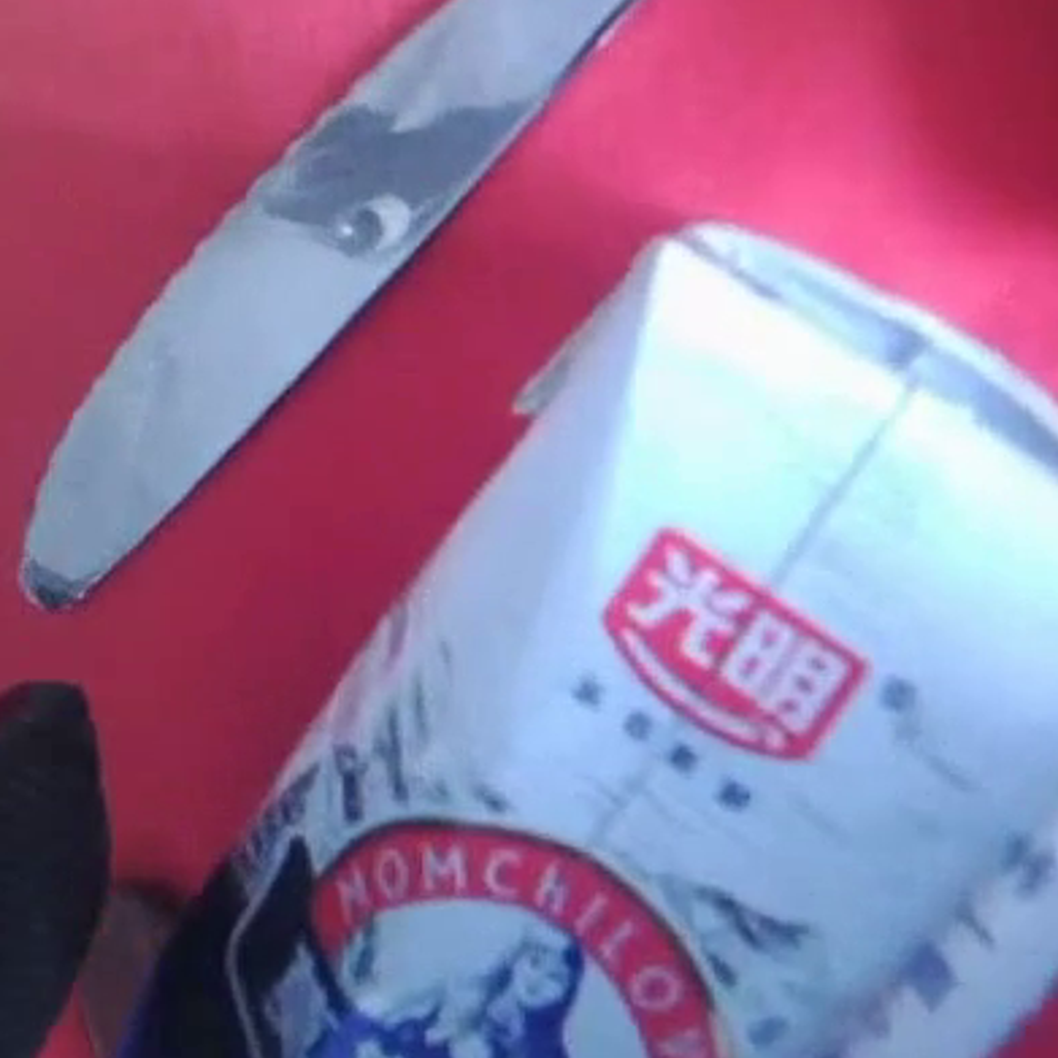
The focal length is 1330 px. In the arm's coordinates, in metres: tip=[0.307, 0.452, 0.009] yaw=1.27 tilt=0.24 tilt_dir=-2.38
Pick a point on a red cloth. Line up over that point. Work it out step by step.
Red cloth: pixel (31, 41)
Going straight down, the gripper lands at: (604, 782)
Gap right in the image: about -0.068 m
Gap up in the image: about 0.063 m
Image right, in the arm's axes = (cos(yaw), sin(yaw)) = (cos(1.27), sin(1.27)) = (0.296, 0.955)
Image up, in the arm's axes = (-sin(yaw), cos(yaw)) = (-0.955, 0.296)
Move = gap right * image right + gap up * image up = -0.068 * (0.296, 0.955) + 0.063 * (-0.955, 0.296) = (-0.080, -0.046) m
Goal = tip + move = (0.307, 0.452) + (-0.080, -0.046) = (0.227, 0.406) m
Length of the move = sqrt((-0.080)^2 + (-0.046)^2) = 0.092 m
Lined up already (within 0.02 m)? 0.092 >= 0.02, so no
